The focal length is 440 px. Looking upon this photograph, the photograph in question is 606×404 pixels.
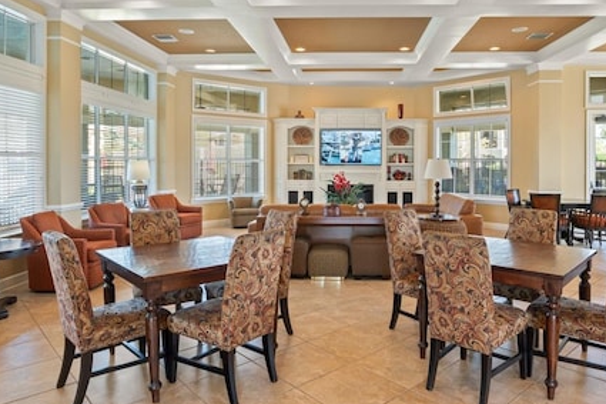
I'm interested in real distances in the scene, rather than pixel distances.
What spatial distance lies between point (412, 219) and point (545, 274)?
51.0 inches

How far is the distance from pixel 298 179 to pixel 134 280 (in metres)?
7.88

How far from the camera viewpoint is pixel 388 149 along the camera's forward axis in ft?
33.9

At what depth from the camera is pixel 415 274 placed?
3.62 m

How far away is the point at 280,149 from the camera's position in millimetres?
10392

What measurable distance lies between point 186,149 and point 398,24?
5.13m

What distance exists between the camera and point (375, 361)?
125 inches

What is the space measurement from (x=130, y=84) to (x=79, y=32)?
6.66 feet

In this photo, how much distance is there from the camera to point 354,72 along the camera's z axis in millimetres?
9285

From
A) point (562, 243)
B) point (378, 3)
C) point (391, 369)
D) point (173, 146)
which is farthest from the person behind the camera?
point (173, 146)

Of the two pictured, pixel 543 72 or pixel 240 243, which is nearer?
pixel 240 243

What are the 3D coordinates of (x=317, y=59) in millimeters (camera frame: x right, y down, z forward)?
(285, -2672, 8087)

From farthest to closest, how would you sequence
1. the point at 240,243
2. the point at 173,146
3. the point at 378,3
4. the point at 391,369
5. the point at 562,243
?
1. the point at 173,146
2. the point at 562,243
3. the point at 378,3
4. the point at 391,369
5. the point at 240,243

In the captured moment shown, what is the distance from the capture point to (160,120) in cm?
874

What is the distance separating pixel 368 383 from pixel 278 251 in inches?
40.9

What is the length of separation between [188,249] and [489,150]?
25.1 feet

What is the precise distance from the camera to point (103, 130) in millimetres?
7112

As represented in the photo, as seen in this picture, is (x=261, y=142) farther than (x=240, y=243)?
Yes

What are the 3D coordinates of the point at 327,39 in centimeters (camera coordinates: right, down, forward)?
(41, -268, 708)

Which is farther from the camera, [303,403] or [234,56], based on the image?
[234,56]

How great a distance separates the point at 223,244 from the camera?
3.67 m

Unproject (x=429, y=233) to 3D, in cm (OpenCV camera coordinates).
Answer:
(79, 19, 268)

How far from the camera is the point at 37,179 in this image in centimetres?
556
